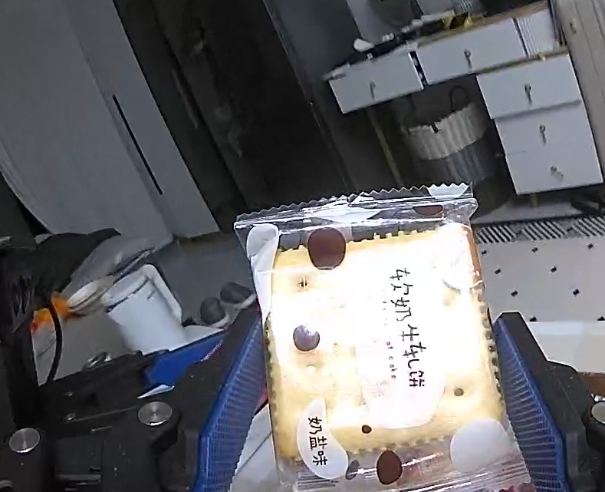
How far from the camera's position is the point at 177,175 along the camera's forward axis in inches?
119.55

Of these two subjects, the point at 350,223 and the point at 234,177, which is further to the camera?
the point at 234,177

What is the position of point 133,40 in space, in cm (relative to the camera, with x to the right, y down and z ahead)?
(-109.3, -122.5, 258.4)

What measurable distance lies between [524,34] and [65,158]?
2938mm

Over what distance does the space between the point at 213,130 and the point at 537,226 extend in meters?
1.790

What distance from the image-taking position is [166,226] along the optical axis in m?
3.480

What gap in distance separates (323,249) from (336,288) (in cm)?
1.1

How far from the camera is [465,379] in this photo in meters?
0.095

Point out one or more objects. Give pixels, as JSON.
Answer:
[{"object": "clear cracker packet", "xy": [373, 356]}]

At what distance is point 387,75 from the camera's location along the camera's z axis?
1622mm

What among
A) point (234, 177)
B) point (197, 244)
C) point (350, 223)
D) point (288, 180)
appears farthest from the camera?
point (197, 244)

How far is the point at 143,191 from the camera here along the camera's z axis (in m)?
3.364

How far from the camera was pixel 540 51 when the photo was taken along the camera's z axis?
1.266 m

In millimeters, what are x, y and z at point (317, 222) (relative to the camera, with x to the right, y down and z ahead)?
(4, -6, 122)

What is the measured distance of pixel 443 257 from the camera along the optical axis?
10.7 centimetres

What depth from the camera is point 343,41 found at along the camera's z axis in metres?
2.006

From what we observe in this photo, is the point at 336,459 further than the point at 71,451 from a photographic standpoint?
Yes

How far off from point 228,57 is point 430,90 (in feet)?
3.200
